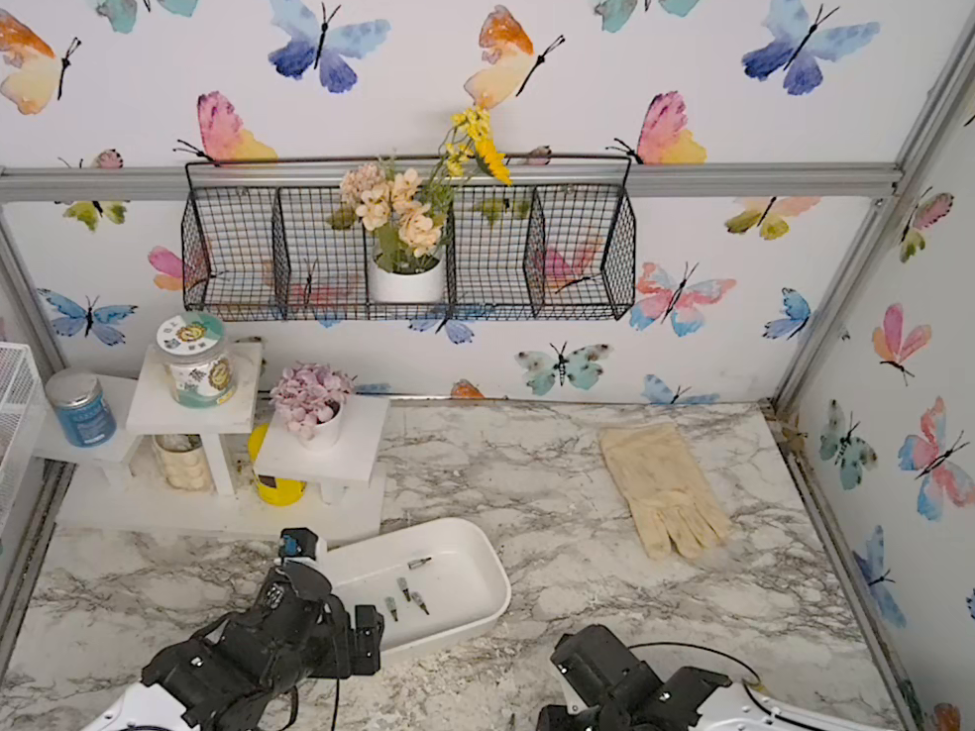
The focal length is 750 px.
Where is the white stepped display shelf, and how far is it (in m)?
(171, 470), 1.071 m
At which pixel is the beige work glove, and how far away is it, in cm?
(653, 465), 115.4 cm
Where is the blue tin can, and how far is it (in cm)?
(78, 397), 90.9 cm
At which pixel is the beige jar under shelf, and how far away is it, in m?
(181, 457), 1.049 m
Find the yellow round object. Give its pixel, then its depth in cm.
(278, 492), 105.6 cm
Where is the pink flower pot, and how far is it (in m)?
(310, 397), 0.883 m
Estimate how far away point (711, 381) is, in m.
1.231
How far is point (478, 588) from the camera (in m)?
1.013
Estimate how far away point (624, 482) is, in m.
1.128
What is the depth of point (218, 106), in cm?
91.0
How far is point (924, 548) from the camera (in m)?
1.020
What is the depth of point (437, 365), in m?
1.216
